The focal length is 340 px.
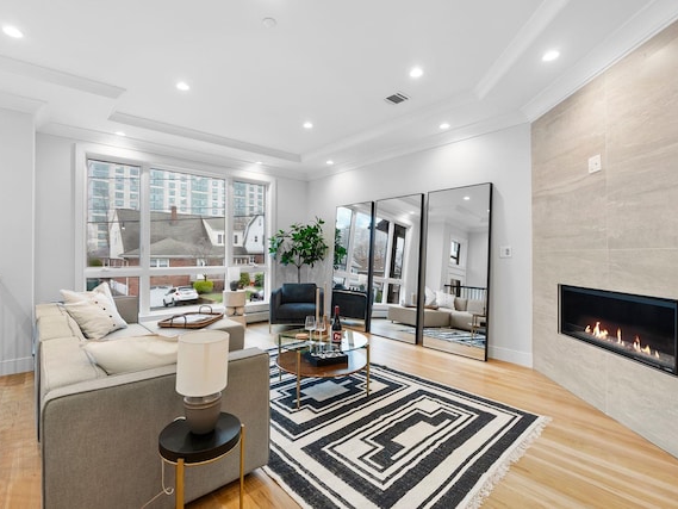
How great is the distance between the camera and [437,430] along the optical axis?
90.2 inches

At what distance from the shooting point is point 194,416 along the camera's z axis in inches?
49.6

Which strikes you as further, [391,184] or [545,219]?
[391,184]

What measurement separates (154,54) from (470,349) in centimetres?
423

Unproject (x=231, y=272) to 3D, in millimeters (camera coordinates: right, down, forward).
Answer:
(-1715, 284, 5324)

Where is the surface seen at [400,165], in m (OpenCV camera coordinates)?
(0.88, -1.28, 4.89)

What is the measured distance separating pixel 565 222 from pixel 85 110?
485 cm

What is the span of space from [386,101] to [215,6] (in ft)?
6.43

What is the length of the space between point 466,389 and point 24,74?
462 centimetres

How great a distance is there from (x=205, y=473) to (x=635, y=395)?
276 cm

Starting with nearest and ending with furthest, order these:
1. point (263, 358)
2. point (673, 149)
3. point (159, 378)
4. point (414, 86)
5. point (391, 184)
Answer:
point (159, 378)
point (263, 358)
point (673, 149)
point (414, 86)
point (391, 184)

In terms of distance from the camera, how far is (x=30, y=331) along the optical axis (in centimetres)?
329

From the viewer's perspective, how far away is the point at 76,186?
13.2ft

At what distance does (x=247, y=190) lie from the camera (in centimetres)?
579

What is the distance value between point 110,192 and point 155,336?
371cm

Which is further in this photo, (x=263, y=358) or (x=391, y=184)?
(x=391, y=184)

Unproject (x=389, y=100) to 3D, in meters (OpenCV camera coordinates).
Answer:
(0.53, -1.64, 3.63)

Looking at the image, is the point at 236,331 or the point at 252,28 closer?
the point at 252,28

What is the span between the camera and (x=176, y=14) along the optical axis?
229cm

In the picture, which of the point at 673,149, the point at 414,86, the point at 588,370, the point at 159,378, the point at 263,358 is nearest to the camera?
the point at 159,378

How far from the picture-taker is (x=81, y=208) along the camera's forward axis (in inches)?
160

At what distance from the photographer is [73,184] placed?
400 centimetres

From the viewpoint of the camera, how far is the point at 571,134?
3.03 metres
